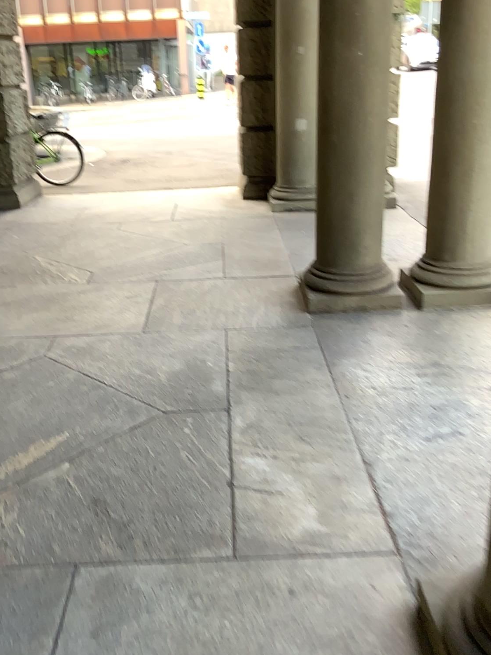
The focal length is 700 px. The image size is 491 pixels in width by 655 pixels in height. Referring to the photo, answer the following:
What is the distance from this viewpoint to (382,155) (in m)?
4.06

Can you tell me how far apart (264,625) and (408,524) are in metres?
0.65

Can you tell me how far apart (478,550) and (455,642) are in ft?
1.76

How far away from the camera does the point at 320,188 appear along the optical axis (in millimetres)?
4201

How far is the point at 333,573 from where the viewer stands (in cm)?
213

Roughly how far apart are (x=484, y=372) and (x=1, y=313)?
2849 millimetres

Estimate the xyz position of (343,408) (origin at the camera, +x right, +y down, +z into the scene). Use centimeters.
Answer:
(43, 36, 310)

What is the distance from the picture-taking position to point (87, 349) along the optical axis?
3.78m

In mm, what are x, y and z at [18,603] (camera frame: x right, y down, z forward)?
(-657, 794, 2022)

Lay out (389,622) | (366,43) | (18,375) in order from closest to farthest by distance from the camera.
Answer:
(389,622)
(18,375)
(366,43)

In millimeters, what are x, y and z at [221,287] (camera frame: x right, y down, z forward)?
(-159, -270, 4677)

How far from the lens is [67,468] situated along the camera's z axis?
8.85ft

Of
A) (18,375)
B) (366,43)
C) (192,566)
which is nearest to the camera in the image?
(192,566)

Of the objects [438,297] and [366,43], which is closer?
[366,43]

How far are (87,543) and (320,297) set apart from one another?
2.34 m

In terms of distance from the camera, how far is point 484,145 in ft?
13.1

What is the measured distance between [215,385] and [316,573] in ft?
4.44

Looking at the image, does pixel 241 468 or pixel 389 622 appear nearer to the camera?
pixel 389 622

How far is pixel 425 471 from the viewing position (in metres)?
2.61

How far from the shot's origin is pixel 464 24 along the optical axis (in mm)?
3805

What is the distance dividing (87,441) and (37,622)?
3.27 ft

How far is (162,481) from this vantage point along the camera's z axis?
2.61 metres

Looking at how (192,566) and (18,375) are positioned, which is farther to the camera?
(18,375)
